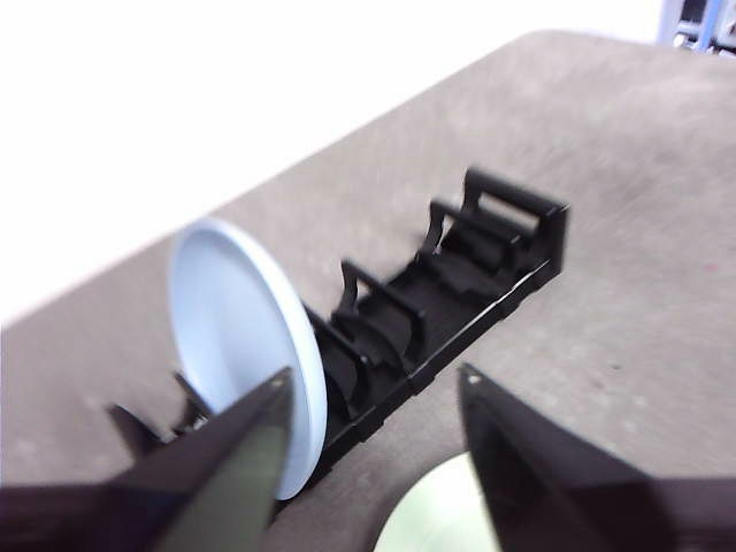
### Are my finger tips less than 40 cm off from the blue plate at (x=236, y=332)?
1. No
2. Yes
2. Yes

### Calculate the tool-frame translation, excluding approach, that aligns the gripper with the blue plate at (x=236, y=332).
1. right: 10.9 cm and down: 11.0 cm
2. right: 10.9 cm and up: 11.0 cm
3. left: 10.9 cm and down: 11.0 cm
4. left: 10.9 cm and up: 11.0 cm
3. left: 10.9 cm and down: 11.0 cm

